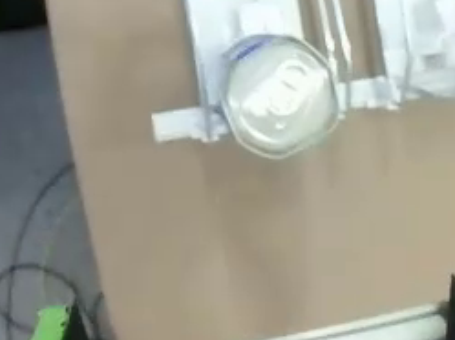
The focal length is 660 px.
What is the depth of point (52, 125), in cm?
130.3
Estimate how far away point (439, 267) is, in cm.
44.0
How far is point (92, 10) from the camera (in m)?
0.41
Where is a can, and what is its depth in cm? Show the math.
Pixel: (282, 108)
Edges: (280, 35), (280, 158)
Size in the image = 158 − 35 = 123 px
True size ≈ 5.2 cm
Distance = focal length × true size ÷ size in the image = 660 × 5.2 ÷ 123 = 27.9 cm
